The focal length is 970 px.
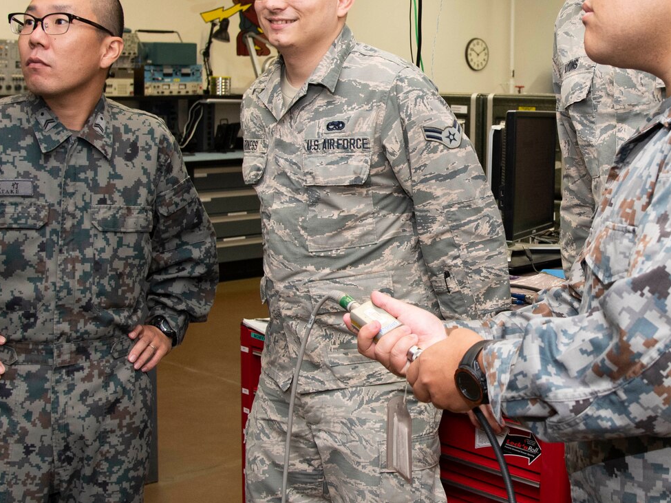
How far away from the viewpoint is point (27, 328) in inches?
77.6

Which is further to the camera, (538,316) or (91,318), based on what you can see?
(91,318)

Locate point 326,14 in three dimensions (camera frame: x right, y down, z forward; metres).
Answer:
(-0.02, -0.49, 2.00)

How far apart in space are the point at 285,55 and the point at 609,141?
720 millimetres

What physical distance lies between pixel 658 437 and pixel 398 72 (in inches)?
43.2

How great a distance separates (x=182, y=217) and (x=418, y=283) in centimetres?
60

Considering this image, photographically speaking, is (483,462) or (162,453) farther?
(162,453)

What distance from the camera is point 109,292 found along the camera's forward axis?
2043 mm

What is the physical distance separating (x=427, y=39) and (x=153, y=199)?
729cm

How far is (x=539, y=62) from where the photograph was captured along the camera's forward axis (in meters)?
10.8

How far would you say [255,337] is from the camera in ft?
7.71

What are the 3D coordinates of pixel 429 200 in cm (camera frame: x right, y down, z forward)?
(19, -10, 193)

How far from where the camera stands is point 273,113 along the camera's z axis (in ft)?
6.81

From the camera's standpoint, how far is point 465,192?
1923mm

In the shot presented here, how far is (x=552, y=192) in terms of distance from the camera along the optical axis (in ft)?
11.5

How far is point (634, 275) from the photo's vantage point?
0.96 metres

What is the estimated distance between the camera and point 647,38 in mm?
1115

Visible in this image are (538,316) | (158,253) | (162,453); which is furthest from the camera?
(162,453)

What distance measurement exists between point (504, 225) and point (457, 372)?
2.10m

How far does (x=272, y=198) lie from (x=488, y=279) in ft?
1.56

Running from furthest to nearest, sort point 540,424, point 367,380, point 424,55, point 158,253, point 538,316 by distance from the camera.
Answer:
1. point 424,55
2. point 158,253
3. point 367,380
4. point 538,316
5. point 540,424

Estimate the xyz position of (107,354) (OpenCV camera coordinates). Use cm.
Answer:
(-48, 21, 204)
